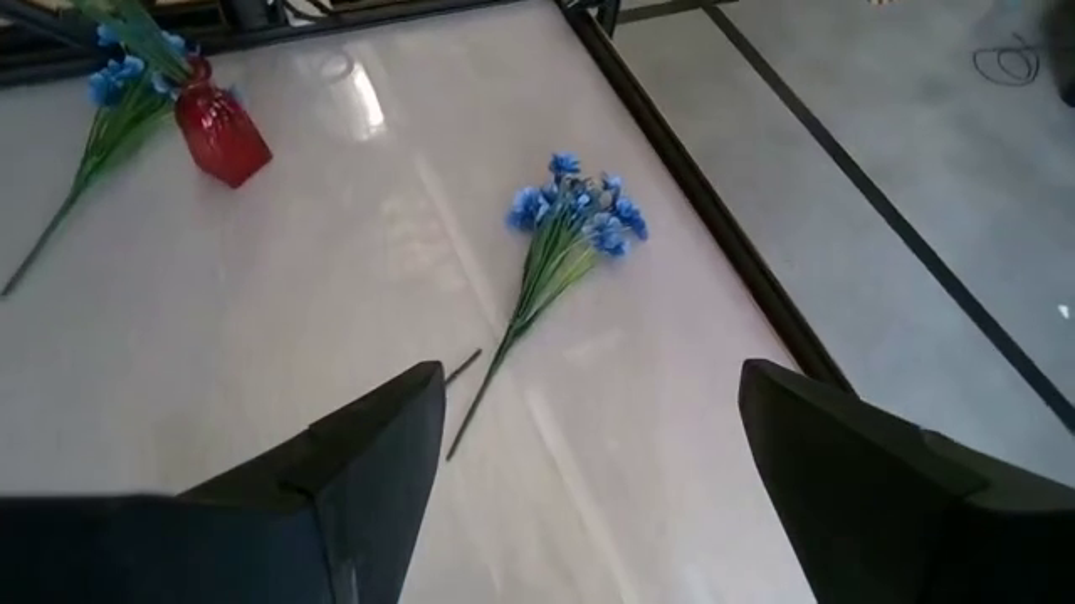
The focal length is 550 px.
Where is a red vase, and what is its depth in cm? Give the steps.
Location: (225, 143)
Opposite edges: (186, 143), (238, 103)
Size in pixels = √((238 - 186)² + (143 - 103)²) = 66 px
Physical size ≈ 5.7 cm
Distance from the camera = focal length × physical size / size in pixels = 550 × 5.7 / 66 = 47.5 cm
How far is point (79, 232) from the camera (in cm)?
48.0
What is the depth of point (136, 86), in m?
0.529
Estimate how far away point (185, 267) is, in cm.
47.6
